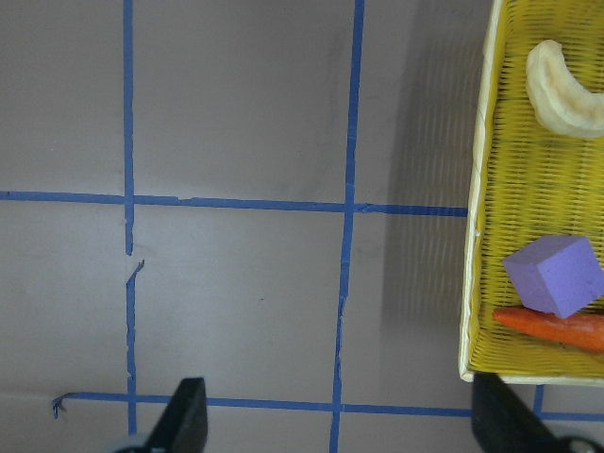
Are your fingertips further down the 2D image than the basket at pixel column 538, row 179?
Yes
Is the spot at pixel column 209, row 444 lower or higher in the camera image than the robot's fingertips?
Lower
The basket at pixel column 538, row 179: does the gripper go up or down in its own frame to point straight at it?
Up
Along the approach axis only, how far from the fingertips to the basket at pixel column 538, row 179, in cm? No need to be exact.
Around 32 cm
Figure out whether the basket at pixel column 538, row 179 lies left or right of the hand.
Right
